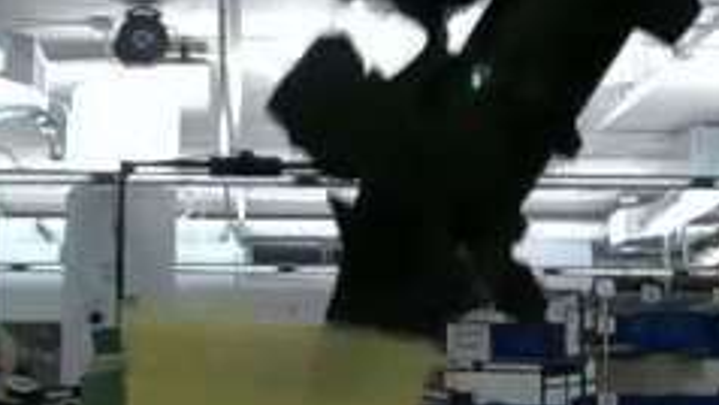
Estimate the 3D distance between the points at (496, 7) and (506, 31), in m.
0.01
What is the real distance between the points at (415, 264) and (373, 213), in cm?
2.6
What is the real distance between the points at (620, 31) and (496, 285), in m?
0.13
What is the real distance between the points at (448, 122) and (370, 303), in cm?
7.7
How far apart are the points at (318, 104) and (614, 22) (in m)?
0.14
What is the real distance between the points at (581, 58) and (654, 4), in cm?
4.0
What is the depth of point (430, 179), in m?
0.34
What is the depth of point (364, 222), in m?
0.38
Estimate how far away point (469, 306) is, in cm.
41.1
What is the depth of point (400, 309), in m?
0.39
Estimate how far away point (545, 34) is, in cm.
38.2
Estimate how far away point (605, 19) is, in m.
0.39
